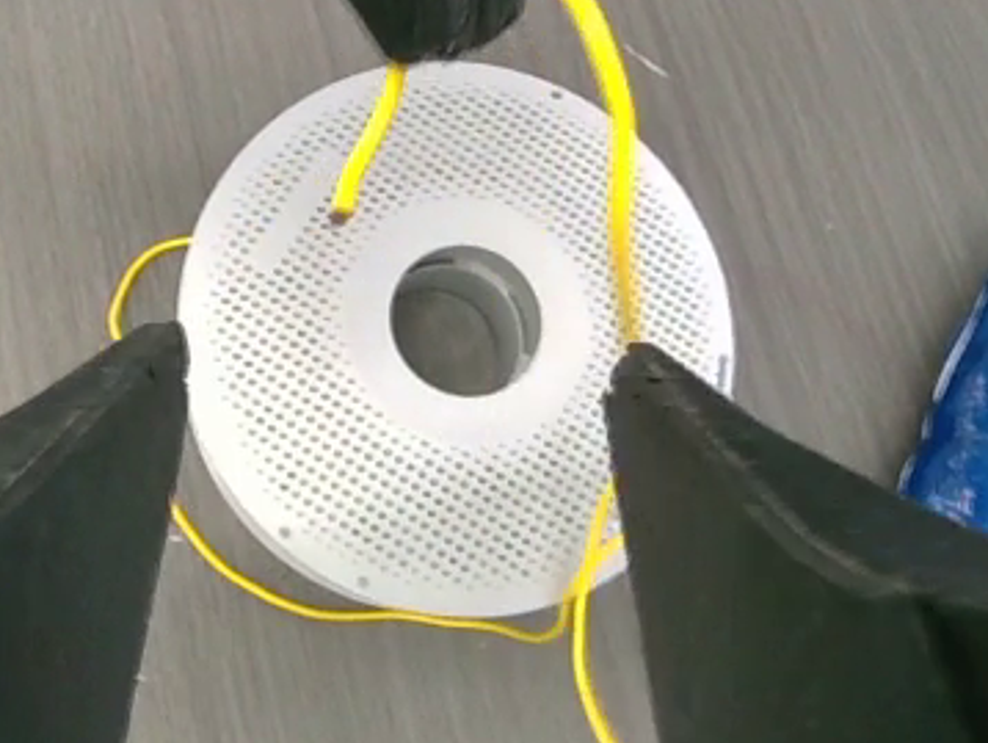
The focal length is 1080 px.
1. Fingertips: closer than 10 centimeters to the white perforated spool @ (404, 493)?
no
